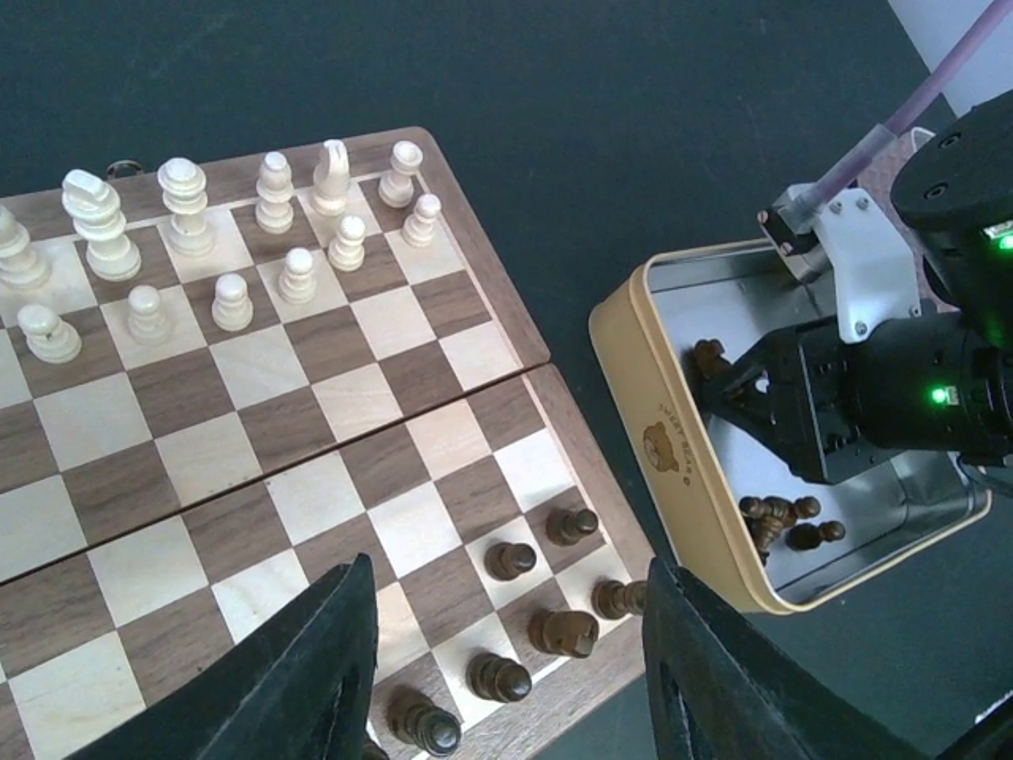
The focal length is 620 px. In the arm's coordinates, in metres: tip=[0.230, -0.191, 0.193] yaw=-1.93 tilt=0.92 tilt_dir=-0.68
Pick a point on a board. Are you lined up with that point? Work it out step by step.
Board: pixel (121, 436)
Going straight down, the gripper lands at: (353, 630)
Error right in the image ≈ -0.092 m
Error up in the image ≈ 0.065 m
Image right, in the arm's axes = (cos(yaw), sin(yaw)) = (cos(-1.93), sin(-1.93)) = (-0.352, -0.936)
Image up, in the arm's axes = (-sin(yaw), cos(yaw)) = (0.936, -0.352)
Move = error right × image right + error up × image up = -0.092 × (-0.352, -0.936) + 0.065 × (0.936, -0.352) = (0.093, 0.063) m
Goal = tip + move = (0.230, -0.191) + (0.093, 0.063) = (0.323, -0.128) m
Length of the move = √(0.093² + 0.063²) = 0.112 m
Lined up (within 0.02 m)? 0.112 ≥ 0.02, so no
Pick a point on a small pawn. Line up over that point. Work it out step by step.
Small pawn: pixel (54, 341)
Going straight down, the gripper lands at: (353, 630)
Error right in the image ≈ -0.117 m
Error up in the image ≈ 0.093 m
Image right, in the arm's axes = (cos(yaw), sin(yaw)) = (cos(-1.93), sin(-1.93)) = (-0.352, -0.936)
Image up, in the arm's axes = (-sin(yaw), cos(yaw)) = (0.936, -0.352)
Move = error right × image right + error up × image up = -0.117 × (-0.352, -0.936) + 0.093 × (0.936, -0.352) = (0.128, 0.077) m
Goal = tip + move = (0.230, -0.191) + (0.128, 0.077) = (0.358, -0.114) m
Length of the move = √(0.128² + 0.077²) = 0.149 m
Already lined up (within 0.02 m)? 0.149 ≥ 0.02, so no
